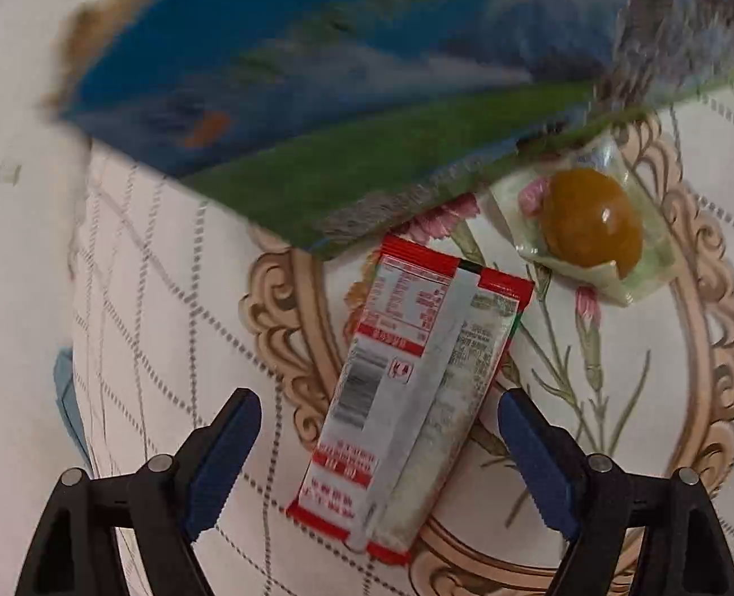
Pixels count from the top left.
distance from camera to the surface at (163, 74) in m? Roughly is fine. About 0.04m
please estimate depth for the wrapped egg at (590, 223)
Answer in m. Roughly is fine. About 0.09m
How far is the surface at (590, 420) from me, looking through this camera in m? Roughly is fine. About 0.11m
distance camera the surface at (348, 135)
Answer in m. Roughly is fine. About 0.07m
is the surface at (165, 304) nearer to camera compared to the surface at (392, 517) No
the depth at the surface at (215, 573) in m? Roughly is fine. About 0.16m
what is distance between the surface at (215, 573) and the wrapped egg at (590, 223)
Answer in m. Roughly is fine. About 0.28m
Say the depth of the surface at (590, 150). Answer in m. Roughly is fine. About 0.11m
